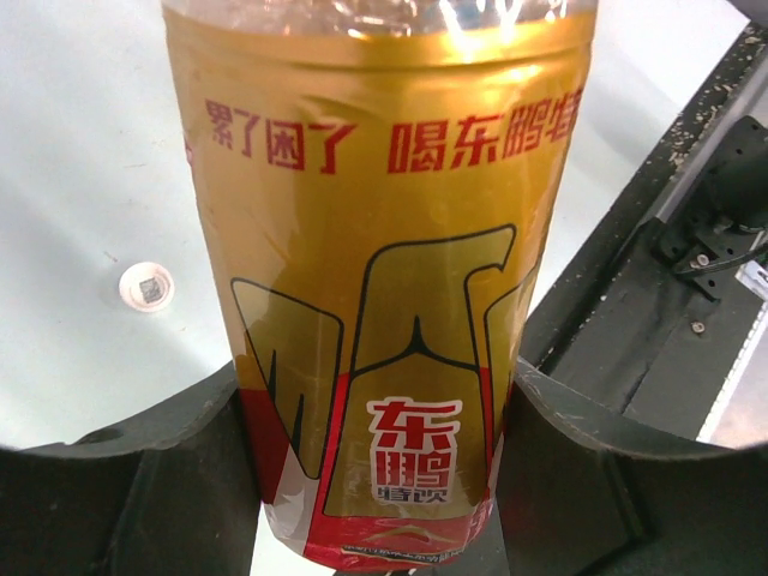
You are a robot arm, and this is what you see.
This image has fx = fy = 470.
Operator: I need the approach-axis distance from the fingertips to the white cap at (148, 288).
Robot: It's 4.4 inches.
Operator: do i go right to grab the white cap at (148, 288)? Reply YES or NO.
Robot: NO
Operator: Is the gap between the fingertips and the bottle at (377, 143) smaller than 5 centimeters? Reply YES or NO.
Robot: NO
